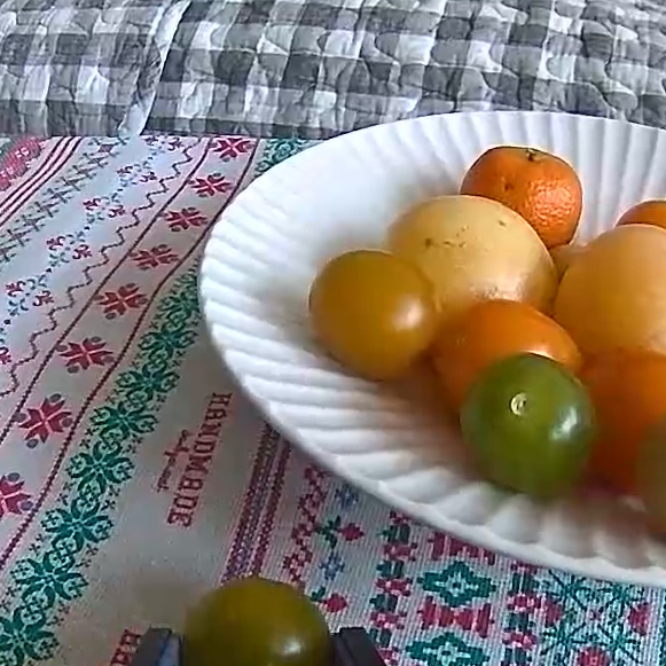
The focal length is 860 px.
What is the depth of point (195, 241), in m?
0.300
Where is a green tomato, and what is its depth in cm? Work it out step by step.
Location: (525, 420)
Opposite edges: (465, 399), (591, 446)
Size in pixels = √((591 − 465)² + (446 − 399)²) = 134 px
True size ≈ 2.6 cm
Depth = focal length × true size / size in pixels = 860 × 2.6 / 134 = 16.7 cm
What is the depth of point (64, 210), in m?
0.314
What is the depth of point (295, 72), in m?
0.340
